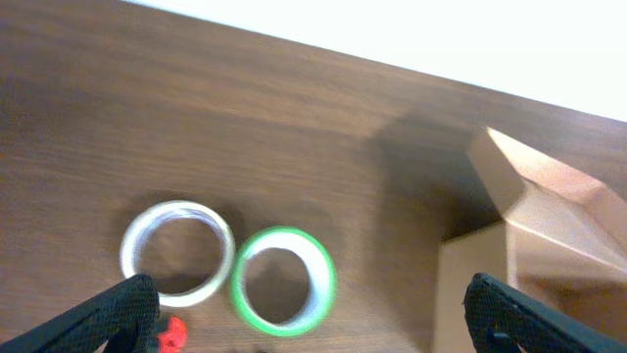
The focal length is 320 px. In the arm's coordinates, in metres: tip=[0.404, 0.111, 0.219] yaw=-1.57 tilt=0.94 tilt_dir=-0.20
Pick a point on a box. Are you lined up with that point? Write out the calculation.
Box: pixel (552, 250)
Where the gripper would land, going straight down: (250, 316)
Offset right in the picture ≈ 0.308 m
Offset up in the picture ≈ 0.069 m
Picture right, in the arm's axes = (cos(yaw), sin(yaw)) = (cos(-1.57), sin(-1.57)) = (0.001, -1.000)
Picture up, in the arm's axes = (-sin(yaw), cos(yaw)) = (1.000, 0.001)
Move = offset right · picture right + offset up · picture up = 0.308 · (0.001, -1.000) + 0.069 · (1.000, 0.001) = (0.069, -0.308) m
Target = tip + move = (0.404, 0.111) + (0.069, -0.308) = (0.473, -0.197) m
Distance to move = √(0.069² + (-0.308)²) = 0.316 m
Lined up (within 0.02 m)? 0.316 ≥ 0.02, so no
